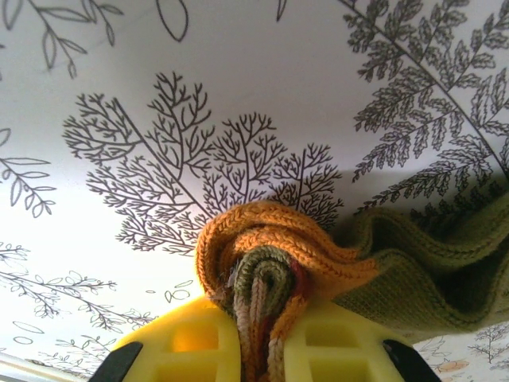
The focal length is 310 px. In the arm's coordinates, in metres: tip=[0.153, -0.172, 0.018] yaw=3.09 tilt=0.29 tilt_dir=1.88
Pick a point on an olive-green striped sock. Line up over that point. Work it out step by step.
Olive-green striped sock: at (262, 255)
Going straight down, the gripper lands at: (259, 276)
Error right in the image ≈ 0.000 m
Error up in the image ≈ 0.028 m
Image right, in the arm's axes = (cos(yaw), sin(yaw)) = (cos(3.09), sin(3.09)) = (-0.999, 0.052)
Image up, in the arm's axes = (-sin(yaw), cos(yaw)) = (-0.052, -0.999)
Move = error right × image right + error up × image up = 0.000 × (-0.999, 0.052) + 0.028 × (-0.052, -0.999) = (-0.001, -0.028) m
New position = tip + move = (0.153, -0.172) + (-0.001, -0.028) = (0.152, -0.200) m
Length of the move = √((-0.001)² + (-0.028)²) = 0.028 m
Lined up before moving (within 0.02 m)? 0.028 ≥ 0.02, so no
